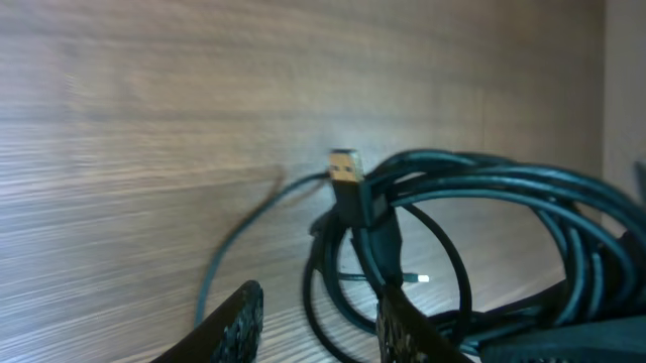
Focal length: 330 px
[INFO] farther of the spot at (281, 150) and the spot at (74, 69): the spot at (281, 150)
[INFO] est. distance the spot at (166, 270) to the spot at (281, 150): 13.7 cm
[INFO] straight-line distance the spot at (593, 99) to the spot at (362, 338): 71.2 cm
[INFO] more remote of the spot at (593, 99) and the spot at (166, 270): the spot at (593, 99)
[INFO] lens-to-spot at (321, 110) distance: 32.2 cm
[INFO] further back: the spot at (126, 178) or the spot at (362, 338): the spot at (362, 338)
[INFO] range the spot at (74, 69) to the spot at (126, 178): 7.9 cm
